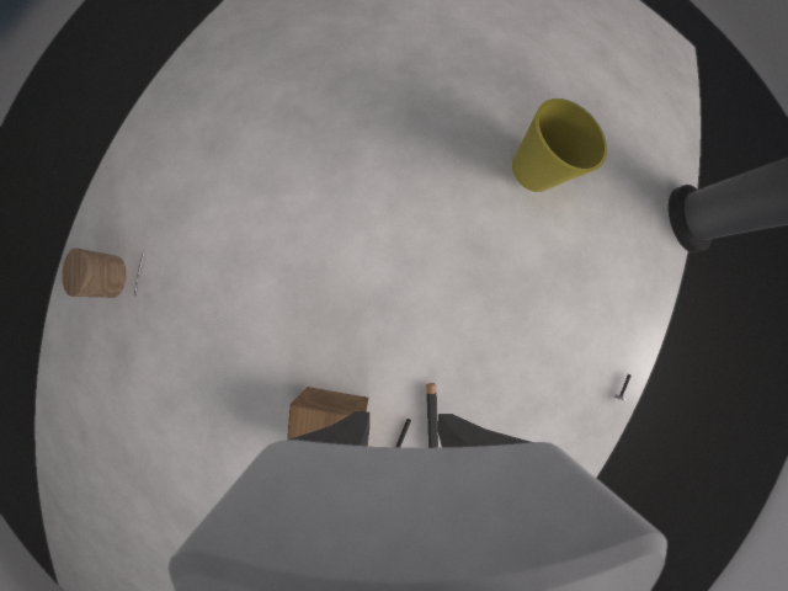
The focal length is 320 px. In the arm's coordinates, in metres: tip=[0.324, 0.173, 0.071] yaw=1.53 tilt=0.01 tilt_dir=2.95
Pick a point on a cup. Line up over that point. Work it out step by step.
Cup: pixel (565, 140)
Going straight down, the gripper lands at: (397, 369)
Gap right in the picture ≈ 0.153 m
Gap up in the picture ≈ 0.220 m
Picture right, in the arm's axes = (cos(yaw), sin(yaw)) = (cos(1.53), sin(1.53)) = (0.041, 0.999)
Picture up, in the arm's axes = (-sin(yaw), cos(yaw)) = (-0.999, 0.041)
Move = gap right × picture right + gap up × picture up = 0.153 × (0.041, 0.999) + 0.220 × (-0.999, 0.041) = (-0.214, 0.162) m
Goal = tip + move = (0.324, 0.173) + (-0.214, 0.162) = (0.110, 0.335) m
Length of the move = √((-0.214)² + 0.162²) = 0.268 m
Lined up before the move (within 0.02 m)? 0.268 ≥ 0.02, so no
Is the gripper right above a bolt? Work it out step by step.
Bolt: pixel (623, 388)
Going straight down, the gripper lands at: (397, 369)
Gap right in the picture ≈ 0.251 m
Gap up in the picture ≈ -0.026 m
Picture right, in the arm's axes = (cos(yaw), sin(yaw)) = (cos(1.53), sin(1.53)) = (0.041, 0.999)
Picture up, in the arm's axes = (-sin(yaw), cos(yaw)) = (-0.999, 0.041)
Move = gap right × picture right + gap up × picture up = 0.251 × (0.041, 0.999) + (-0.026) × (-0.999, 0.041) = (0.036, 0.250) m
Goal = tip + move = (0.324, 0.173) + (0.036, 0.250) = (0.360, 0.423) m
Length of the move = √(0.036² + 0.250²) = 0.253 m
Lined up (within 0.02 m)? 0.253 ≥ 0.02, so no
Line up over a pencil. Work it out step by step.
Pencil: pixel (432, 415)
Going straight down, the gripper lands at: (397, 369)
Gap right in the picture ≈ 0.034 m
Gap up in the picture ≈ -0.041 m
Picture right, in the arm's axes = (cos(yaw), sin(yaw)) = (cos(1.53), sin(1.53)) = (0.041, 0.999)
Picture up, in the arm's axes = (-sin(yaw), cos(yaw)) = (-0.999, 0.041)
Move = gap right × picture right + gap up × picture up = 0.034 × (0.041, 0.999) + (-0.041) × (-0.999, 0.041) = (0.042, 0.032) m
Goal = tip + move = (0.324, 0.173) + (0.042, 0.032) = (0.366, 0.205) m
Length of the move = √(0.042² + 0.032²) = 0.053 m
Lined up before the move (within 0.02 m)? 0.053 ≥ 0.02, so no
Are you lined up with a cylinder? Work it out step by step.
Cylinder: pixel (92, 273)
Going straight down, the gripper lands at: (397, 369)
Gap right in the picture ≈ -0.316 m
Gap up in the picture ≈ 0.076 m
Picture right, in the arm's axes = (cos(yaw), sin(yaw)) = (cos(1.53), sin(1.53)) = (0.041, 0.999)
Picture up, in the arm's axes = (-sin(yaw), cos(yaw)) = (-0.999, 0.041)
Move = gap right × picture right + gap up × picture up = -0.316 × (0.041, 0.999) + 0.076 × (-0.999, 0.041) = (-0.089, -0.313) m
Goal = tip + move = (0.324, 0.173) + (-0.089, -0.313) = (0.235, -0.140) m
Length of the move = √((-0.089)² + (-0.313)²) = 0.325 m
Lined up (within 0.02 m)? 0.325 ≥ 0.02, so no
